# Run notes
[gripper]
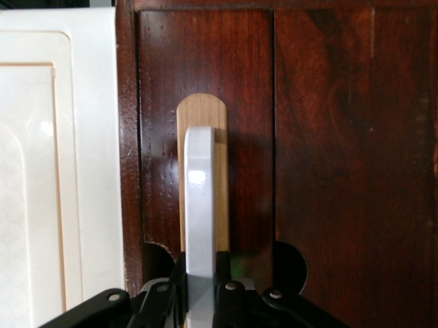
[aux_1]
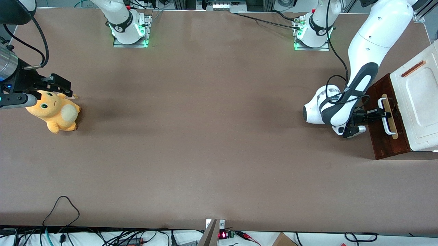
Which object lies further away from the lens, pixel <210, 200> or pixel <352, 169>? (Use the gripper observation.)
pixel <352, 169>
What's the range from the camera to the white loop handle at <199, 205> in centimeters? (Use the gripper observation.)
13.6
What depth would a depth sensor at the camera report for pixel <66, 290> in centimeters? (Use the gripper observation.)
17.5
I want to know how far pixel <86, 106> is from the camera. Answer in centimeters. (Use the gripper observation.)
16.4
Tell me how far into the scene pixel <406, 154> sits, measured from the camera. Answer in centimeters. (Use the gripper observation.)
15.7
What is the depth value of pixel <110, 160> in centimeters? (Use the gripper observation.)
16.7
